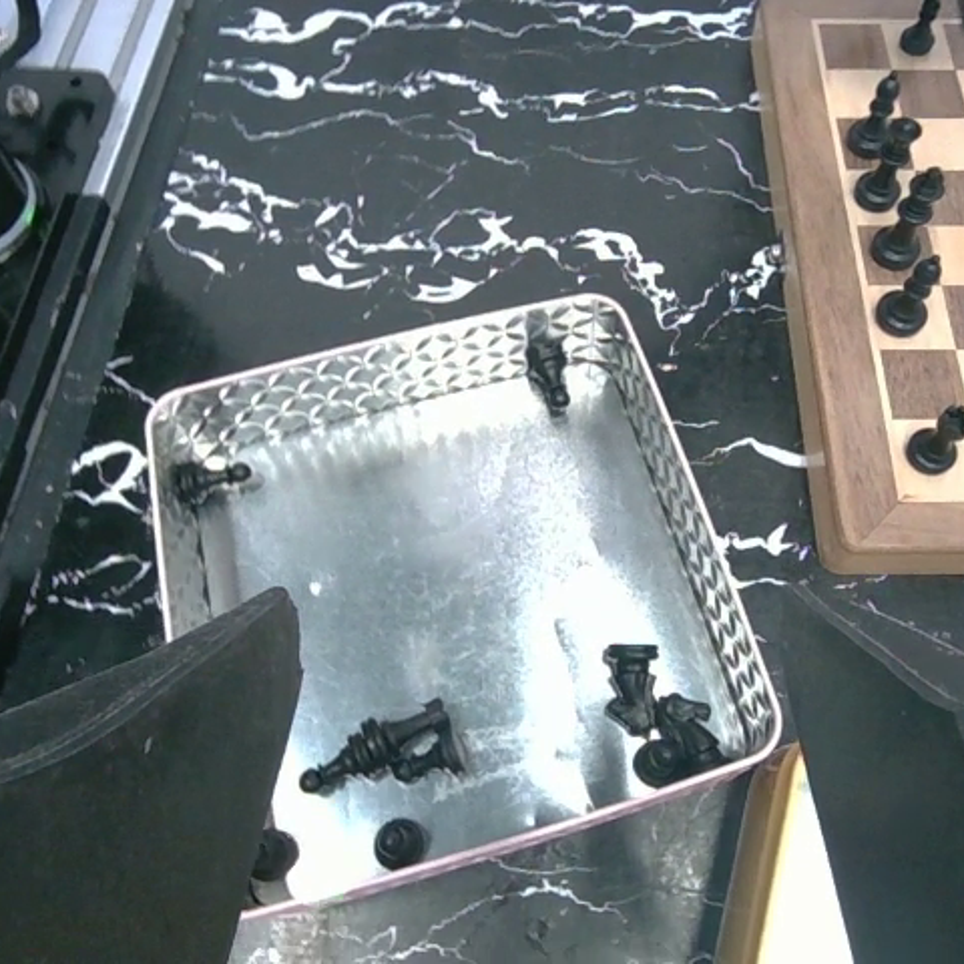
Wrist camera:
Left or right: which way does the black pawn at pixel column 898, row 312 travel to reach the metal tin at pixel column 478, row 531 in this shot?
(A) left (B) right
A
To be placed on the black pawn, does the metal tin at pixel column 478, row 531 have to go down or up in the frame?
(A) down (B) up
B
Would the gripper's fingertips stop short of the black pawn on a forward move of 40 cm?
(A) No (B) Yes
A
